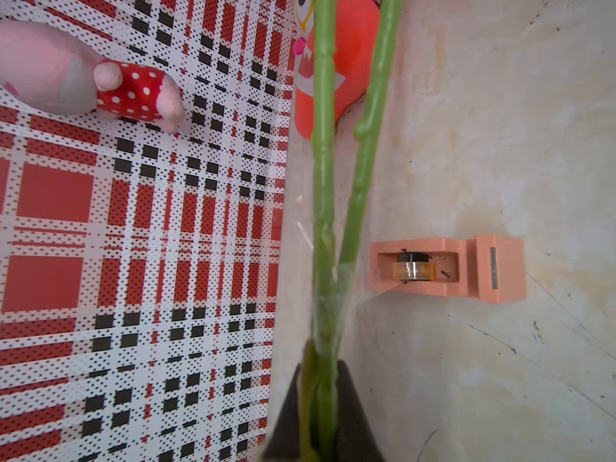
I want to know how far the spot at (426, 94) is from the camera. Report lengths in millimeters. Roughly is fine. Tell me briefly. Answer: Looks like 283 mm.
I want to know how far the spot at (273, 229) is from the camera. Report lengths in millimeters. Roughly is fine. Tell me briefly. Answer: Looks like 584 mm.
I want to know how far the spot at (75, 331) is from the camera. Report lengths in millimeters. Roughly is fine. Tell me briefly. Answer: Looks like 388 mm.
